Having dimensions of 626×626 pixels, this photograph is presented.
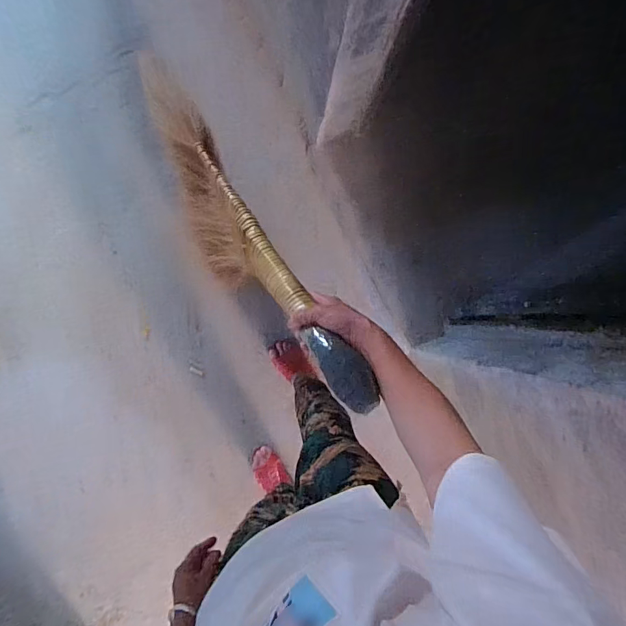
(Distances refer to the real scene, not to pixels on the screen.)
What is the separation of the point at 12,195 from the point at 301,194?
855mm

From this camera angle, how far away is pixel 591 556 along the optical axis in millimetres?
736

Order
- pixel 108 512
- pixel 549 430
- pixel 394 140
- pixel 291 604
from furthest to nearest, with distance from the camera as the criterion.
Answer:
pixel 108 512 > pixel 394 140 > pixel 549 430 > pixel 291 604

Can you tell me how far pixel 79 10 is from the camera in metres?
1.22

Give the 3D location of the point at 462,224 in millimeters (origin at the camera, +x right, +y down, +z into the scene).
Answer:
(375, -223, 1052)

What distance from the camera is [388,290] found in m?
1.24

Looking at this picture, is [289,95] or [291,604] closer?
[291,604]

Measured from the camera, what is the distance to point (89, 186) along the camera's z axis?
1.26 metres

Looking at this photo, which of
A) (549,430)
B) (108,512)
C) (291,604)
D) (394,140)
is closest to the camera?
(291,604)

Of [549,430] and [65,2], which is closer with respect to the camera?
[549,430]

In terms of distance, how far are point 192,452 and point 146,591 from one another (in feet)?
1.39

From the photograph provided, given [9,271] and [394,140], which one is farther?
[9,271]

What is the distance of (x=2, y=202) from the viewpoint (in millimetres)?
1225

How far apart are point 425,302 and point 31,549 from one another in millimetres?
1330

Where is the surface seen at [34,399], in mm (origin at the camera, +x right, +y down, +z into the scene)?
(-854, 266, 1283)

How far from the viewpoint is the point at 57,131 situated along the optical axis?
4.118 feet

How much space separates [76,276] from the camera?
49.48 inches

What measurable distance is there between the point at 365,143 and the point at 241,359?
27.37 inches

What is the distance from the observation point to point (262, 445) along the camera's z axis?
1.22 meters

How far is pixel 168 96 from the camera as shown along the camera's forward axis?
2.934 feet

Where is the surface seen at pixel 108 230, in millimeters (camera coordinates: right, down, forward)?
(-613, -249, 1255)

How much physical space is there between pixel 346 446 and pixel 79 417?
0.94m

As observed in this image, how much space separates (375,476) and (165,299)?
33.07 inches
